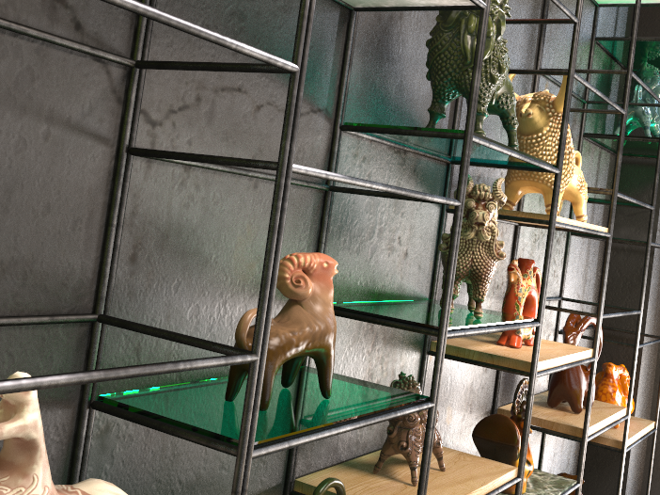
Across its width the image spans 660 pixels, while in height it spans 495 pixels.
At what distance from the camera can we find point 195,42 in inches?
47.1

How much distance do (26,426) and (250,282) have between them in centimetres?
58

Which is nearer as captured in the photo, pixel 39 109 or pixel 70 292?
pixel 39 109

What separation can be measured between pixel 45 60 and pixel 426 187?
1.03 metres

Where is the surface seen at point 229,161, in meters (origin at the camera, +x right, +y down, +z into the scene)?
(-0.12, -0.11, 1.02)

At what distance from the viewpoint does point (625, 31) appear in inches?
122

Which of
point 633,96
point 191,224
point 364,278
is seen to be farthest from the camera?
point 633,96

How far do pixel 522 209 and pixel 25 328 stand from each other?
5.36 ft

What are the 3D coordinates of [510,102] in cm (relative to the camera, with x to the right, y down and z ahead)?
(37, -30, 166)

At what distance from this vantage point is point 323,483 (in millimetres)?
1393

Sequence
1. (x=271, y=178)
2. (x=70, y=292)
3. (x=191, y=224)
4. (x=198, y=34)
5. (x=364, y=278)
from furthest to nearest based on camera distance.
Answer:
1. (x=364, y=278)
2. (x=271, y=178)
3. (x=191, y=224)
4. (x=70, y=292)
5. (x=198, y=34)

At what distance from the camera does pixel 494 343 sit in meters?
2.09

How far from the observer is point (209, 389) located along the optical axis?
1.25 meters

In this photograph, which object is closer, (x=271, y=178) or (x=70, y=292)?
(x=70, y=292)

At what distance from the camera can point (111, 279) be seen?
112 cm

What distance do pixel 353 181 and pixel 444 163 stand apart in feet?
2.87

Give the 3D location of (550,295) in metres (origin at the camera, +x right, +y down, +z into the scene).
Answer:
(0.72, 0.16, 2.70)

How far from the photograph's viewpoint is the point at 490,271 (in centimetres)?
160

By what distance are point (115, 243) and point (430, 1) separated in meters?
0.67

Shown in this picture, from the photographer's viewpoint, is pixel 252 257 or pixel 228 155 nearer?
pixel 228 155

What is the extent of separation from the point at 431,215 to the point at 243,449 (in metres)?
1.03

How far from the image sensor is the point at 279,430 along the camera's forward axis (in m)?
1.07

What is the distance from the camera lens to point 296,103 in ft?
3.18
